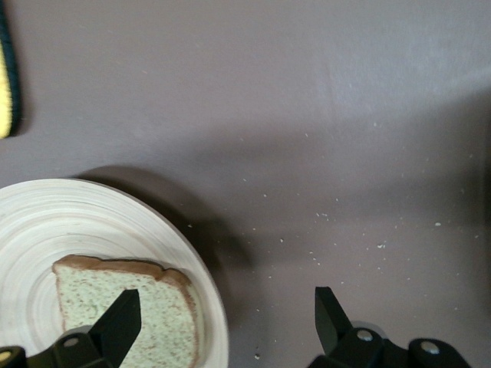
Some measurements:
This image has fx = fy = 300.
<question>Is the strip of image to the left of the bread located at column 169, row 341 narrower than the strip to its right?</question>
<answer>Yes.</answer>
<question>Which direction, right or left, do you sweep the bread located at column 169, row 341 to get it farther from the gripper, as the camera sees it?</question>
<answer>Left.</answer>
